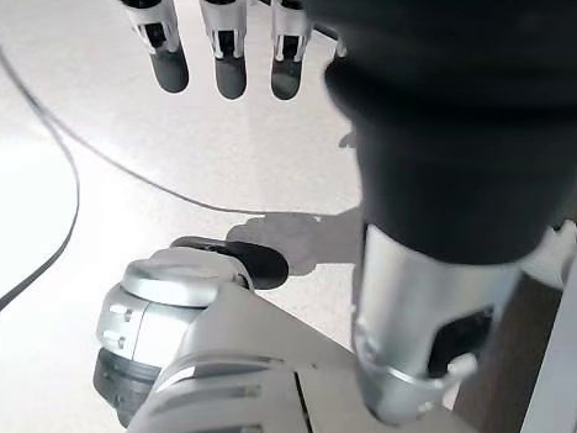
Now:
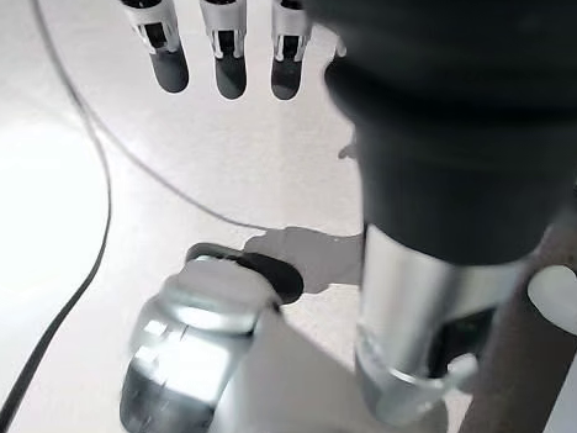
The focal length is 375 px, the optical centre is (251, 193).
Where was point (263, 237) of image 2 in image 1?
[246, 225]
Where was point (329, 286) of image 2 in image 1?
[316, 267]
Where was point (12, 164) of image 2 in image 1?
out of view
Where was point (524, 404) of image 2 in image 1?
[519, 361]
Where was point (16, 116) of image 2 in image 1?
out of view
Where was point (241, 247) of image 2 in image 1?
[222, 236]
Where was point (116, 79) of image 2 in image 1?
[75, 86]
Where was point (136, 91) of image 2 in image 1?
[97, 97]
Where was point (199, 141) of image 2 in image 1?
[167, 139]
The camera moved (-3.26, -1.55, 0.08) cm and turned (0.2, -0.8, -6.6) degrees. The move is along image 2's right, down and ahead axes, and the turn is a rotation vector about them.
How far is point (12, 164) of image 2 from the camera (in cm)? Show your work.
In image 1: out of view, so can't triangulate
Estimated depth ≈ 60.2 cm
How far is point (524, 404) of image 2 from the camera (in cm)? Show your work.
In image 1: (519, 361)
Lens distortion: small
Corrected for the turn = (519, 361) rotated by (-0.2, 0.8, 6.6) degrees = (506, 395)
Parallax in x = 506 - 524 = -18 px
Pixels from centre = 506 - 251 = 255 px
Depth = (focal length · move right - pixels from centre · move ahead) / parallax = (375 · (-3.26) - 255 · 0.08) / (-18) = (-1222.5 - 20.4) / (-18) = -1242.9 / (-18) = 69.1 cm
